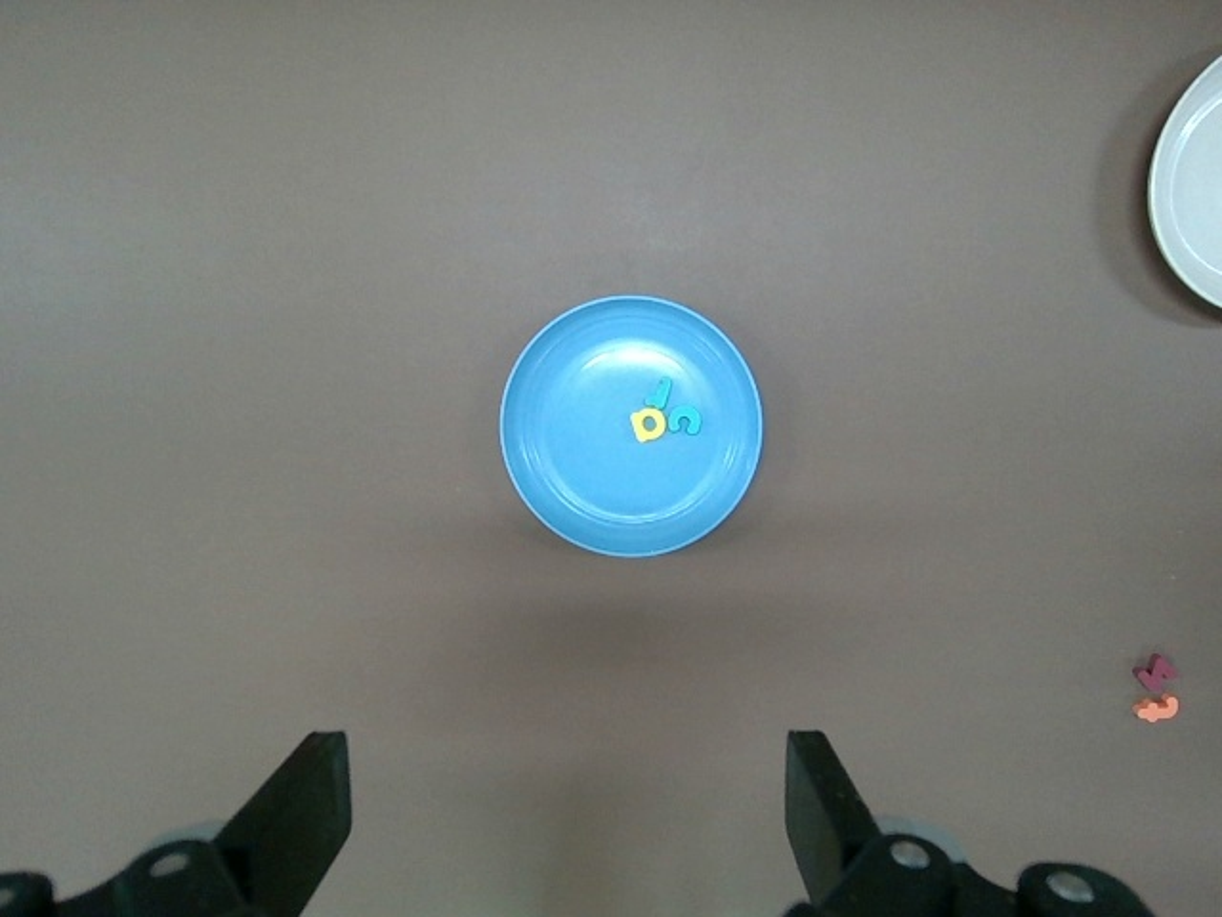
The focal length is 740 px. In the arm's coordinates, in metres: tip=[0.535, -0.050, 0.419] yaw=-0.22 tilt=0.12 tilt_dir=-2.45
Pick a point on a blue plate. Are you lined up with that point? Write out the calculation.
Blue plate: pixel (631, 409)
Where the gripper would land: (643, 448)
Offset right in the picture ≈ -0.010 m
Offset up in the picture ≈ 0.030 m
Picture right, in the arm's axes = (cos(yaw), sin(yaw)) = (cos(-0.22), sin(-0.22)) = (0.976, -0.218)
Picture up, in the arm's axes = (-sin(yaw), cos(yaw)) = (0.218, 0.976)
Move = offset right * picture right + offset up * picture up = -0.010 * (0.976, -0.218) + 0.030 * (0.218, 0.976) = (-0.003, 0.031) m
Target = tip + move = (0.535, -0.050) + (-0.003, 0.031) = (0.532, -0.019) m
Distance to move = sqrt((-0.003)^2 + 0.031^2) = 0.031 m
Lined up (within 0.02 m)? 0.031 >= 0.02, so no
